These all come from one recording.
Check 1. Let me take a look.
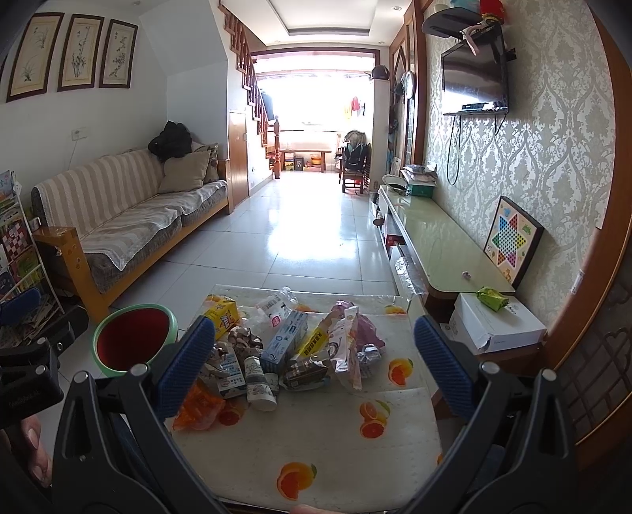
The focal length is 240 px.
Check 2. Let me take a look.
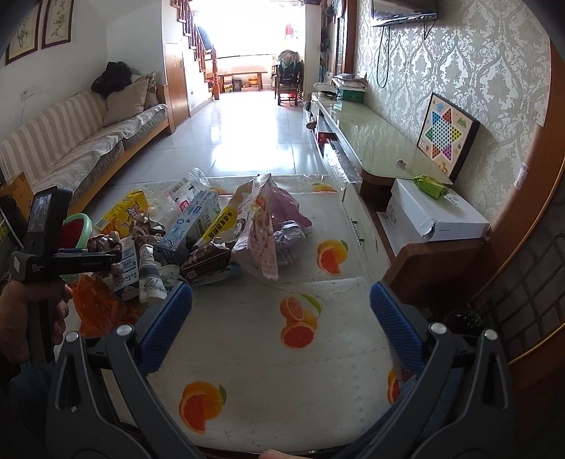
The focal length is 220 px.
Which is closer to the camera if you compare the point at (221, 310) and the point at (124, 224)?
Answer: The closer one is the point at (221, 310).
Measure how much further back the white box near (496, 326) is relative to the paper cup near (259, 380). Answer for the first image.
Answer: by 0.183 meters
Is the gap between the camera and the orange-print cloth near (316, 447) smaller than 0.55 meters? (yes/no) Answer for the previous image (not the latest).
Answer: yes
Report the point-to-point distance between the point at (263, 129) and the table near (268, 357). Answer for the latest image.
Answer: I get 2.151 meters.
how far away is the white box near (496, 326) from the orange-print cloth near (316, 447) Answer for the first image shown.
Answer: Close to 0.585 meters.
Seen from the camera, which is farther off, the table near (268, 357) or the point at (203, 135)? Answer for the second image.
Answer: The point at (203, 135), I'd say.
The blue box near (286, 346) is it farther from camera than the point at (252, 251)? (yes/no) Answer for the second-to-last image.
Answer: no
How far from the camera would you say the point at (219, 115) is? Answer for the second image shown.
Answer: It's about 2.529 meters away.
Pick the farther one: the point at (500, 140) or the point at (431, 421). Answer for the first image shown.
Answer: The point at (500, 140) is the more distant one.
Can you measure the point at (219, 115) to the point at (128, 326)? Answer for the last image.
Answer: Looks like 2.945 meters.
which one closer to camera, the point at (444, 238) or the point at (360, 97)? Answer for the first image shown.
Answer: Should be the point at (444, 238).
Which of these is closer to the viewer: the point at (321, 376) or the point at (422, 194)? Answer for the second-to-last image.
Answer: The point at (321, 376) is nearer the lens.
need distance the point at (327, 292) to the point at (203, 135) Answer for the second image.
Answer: Around 2.128 meters.
